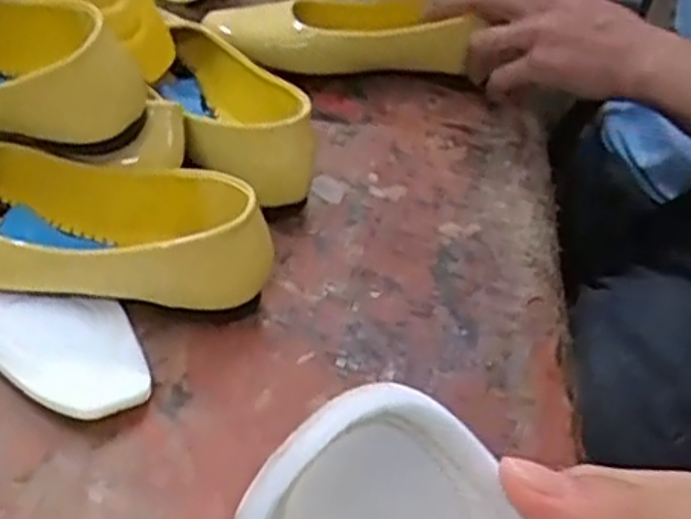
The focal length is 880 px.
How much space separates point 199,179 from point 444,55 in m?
0.257

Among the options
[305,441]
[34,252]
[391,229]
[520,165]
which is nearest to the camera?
[305,441]

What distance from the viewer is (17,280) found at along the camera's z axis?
489mm

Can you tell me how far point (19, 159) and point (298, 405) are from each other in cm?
22.9

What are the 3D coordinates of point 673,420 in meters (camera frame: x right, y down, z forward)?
(0.230, 0.113, 0.636)

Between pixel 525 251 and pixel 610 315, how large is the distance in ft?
0.403

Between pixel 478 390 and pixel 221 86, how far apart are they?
30.6 cm

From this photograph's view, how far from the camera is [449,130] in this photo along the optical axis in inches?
26.15

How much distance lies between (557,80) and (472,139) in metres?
0.073

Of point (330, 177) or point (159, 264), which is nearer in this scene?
point (159, 264)

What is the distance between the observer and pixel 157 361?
18.54 inches

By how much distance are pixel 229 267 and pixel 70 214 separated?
0.393 ft

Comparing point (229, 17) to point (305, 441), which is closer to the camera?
point (305, 441)

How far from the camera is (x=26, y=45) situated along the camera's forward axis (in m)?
0.526

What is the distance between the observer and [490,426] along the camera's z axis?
47.5 cm

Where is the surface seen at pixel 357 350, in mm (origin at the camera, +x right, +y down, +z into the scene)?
(7, 51, 498)

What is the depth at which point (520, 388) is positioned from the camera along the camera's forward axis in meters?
0.491

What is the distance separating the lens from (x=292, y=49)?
2.247 feet

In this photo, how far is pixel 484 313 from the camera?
53.3cm

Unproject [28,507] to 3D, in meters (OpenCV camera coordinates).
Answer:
(-0.149, 0.116, 0.407)

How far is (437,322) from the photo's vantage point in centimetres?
52.4

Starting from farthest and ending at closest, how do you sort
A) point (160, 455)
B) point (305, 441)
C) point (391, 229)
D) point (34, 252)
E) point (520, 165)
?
point (520, 165) → point (391, 229) → point (34, 252) → point (160, 455) → point (305, 441)
